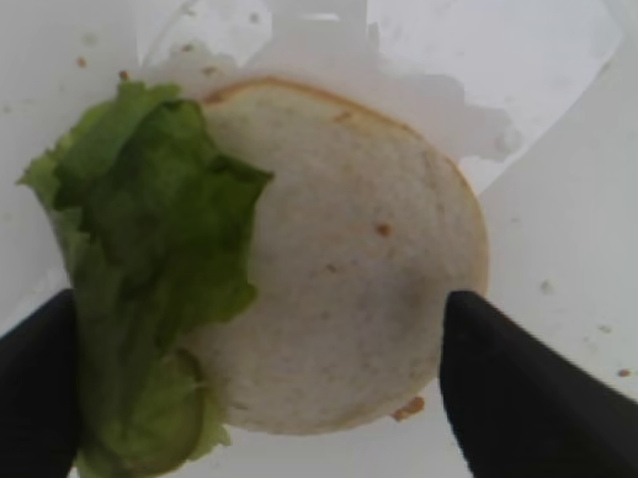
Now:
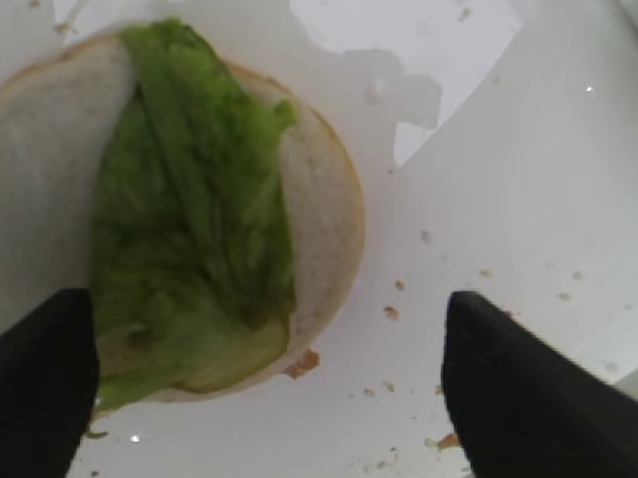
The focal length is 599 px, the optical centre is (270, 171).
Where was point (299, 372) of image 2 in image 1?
[404, 416]
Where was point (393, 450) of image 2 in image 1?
out of view
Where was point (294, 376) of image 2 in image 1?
[399, 419]
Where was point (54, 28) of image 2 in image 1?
[202, 69]
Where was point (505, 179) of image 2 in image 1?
[636, 236]
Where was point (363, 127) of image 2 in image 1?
[491, 176]
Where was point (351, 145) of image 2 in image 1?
[477, 193]
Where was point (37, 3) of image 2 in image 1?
[189, 45]
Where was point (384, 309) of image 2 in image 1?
hidden
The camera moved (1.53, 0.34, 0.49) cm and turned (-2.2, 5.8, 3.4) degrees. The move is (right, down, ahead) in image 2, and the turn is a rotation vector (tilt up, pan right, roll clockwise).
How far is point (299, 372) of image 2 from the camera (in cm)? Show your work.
In image 1: (404, 416)
Lens distortion: small
With the camera's turn undone = (404, 416) rotated by (2.2, -5.8, -3.4) degrees = (353, 379)
Parallax in x = 353 - 299 = 54 px
Pixels from centre = 353 - 270 = 83 px
Depth = (focal length × move right - pixels from centre × move ahead) / parallax = (599 × 1.53 - 83 × 0.49) / 54 = (916.47 - 40.67) / 54 = 875.8 / 54 = 16.2 cm
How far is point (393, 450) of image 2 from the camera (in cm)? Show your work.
In image 1: out of view, so can't triangulate
Estimated depth ≈ 18.3 cm
